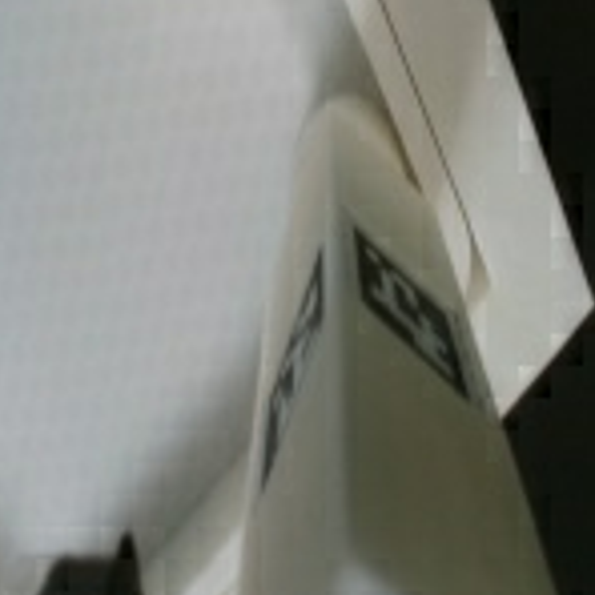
> Could you estimate how far point (592, 6) is from the camera in inches? Round it. Format: JSON
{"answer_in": 7}
> I want the one farther from the camera, point (70, 592) or point (110, 126). Format: JSON
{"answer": "point (110, 126)"}
> Is point (295, 174) more in the foreground than point (275, 383)? Format: JSON
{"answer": false}
> How far into the scene is point (22, 556), counting from the camera in inches? Round it. Format: JSON
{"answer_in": 8}
> what depth is point (22, 6) at
Use inches. Round it. Format: JSON
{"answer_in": 7}
> Report the point-to-point distance between point (110, 126) and point (22, 6). Use inches. Round it. Format: JSON
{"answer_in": 1}
